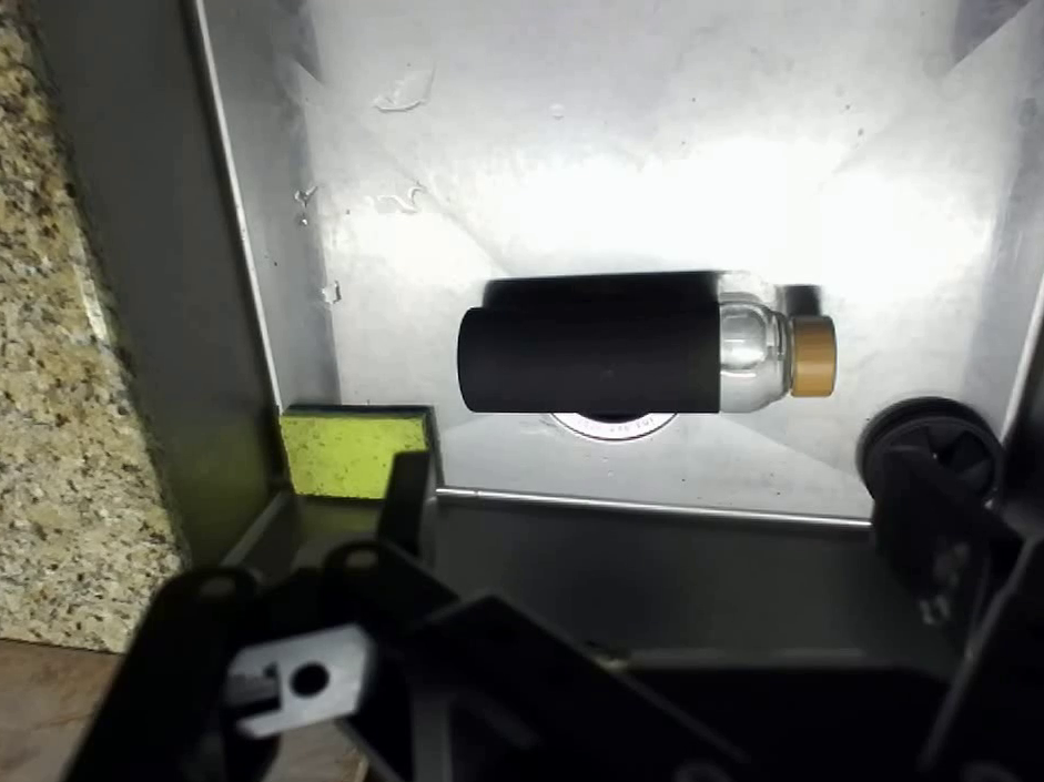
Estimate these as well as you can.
### Which is nearer in depth, the bottle at <591, 361> or the round drain at <617, 429>?
The bottle

### Give the true size of the bottle at <591, 361> along its longest axis. No need to be exact.
Roughly 23 cm

### Say how far the yellow-green sponge at <353, 454> is from the bottle at <591, 361>. No need to be exact.
Roughly 24 cm

